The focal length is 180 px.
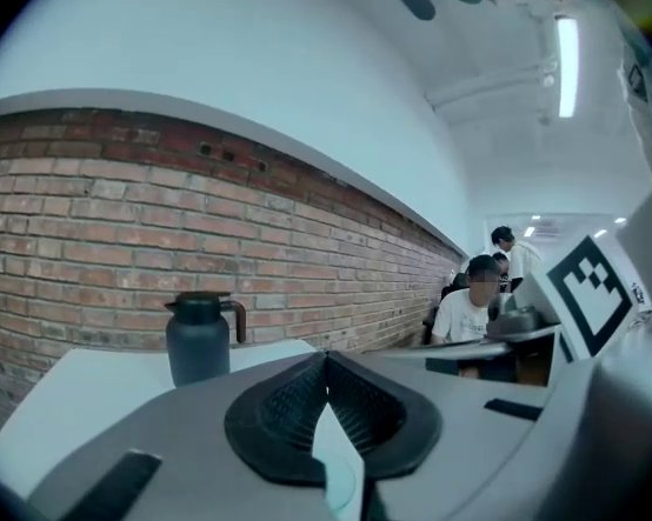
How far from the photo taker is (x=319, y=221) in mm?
713

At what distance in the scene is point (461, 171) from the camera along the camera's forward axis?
190.3cm

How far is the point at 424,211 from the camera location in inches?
41.03

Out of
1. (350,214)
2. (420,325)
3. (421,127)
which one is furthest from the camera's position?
(420,325)

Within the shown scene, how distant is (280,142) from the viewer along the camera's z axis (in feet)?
1.641

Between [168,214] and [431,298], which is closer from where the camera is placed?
[168,214]

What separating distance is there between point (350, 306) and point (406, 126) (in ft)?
3.772

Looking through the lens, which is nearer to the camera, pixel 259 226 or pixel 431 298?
pixel 259 226

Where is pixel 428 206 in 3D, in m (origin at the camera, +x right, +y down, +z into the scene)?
(0.702, -0.377, 1.096)

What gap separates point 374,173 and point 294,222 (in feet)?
1.343

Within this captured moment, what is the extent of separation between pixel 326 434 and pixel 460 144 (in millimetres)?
3358

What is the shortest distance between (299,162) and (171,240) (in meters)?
0.518

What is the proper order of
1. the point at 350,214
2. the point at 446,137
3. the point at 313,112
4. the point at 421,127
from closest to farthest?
the point at 313,112, the point at 350,214, the point at 421,127, the point at 446,137

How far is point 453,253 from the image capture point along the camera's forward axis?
1983mm

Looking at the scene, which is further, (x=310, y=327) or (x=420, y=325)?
(x=420, y=325)

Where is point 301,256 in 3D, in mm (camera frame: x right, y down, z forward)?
(-91, -14, 667)

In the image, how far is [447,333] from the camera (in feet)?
3.083

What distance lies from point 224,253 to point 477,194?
338.2cm

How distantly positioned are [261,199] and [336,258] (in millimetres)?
384

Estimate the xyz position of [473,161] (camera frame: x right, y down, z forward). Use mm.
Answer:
(2394, -1647, 2204)

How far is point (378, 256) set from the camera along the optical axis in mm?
960

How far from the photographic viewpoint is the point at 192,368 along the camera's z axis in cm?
25.6

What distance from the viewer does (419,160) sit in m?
1.019
